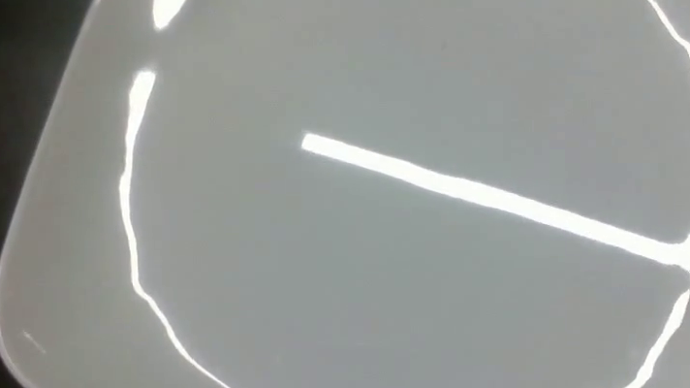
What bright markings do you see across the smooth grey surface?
Glossy white streaks of light

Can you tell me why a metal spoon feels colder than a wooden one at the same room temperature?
Metal conducts heat away from the hand faster than wood does.

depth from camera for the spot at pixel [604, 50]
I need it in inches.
12.9 inches

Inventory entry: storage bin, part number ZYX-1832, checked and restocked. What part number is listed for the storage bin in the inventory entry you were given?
ZYX-1832

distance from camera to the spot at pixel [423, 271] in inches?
12.1 inches

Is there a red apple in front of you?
No, there is no red apple in view.

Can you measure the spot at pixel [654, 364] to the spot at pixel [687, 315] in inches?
0.8 inches

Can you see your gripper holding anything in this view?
No, nothing visible

